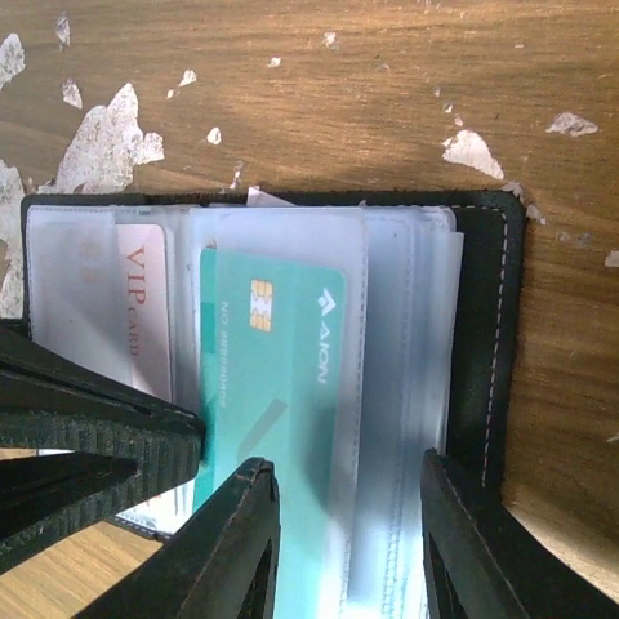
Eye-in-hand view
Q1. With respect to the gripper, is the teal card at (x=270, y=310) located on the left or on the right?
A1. Left.

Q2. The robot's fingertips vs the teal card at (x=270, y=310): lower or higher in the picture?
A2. Lower.

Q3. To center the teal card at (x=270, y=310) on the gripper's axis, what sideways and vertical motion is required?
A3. 1.7 cm left / 2.3 cm up.

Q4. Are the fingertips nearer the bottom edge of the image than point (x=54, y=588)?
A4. No.

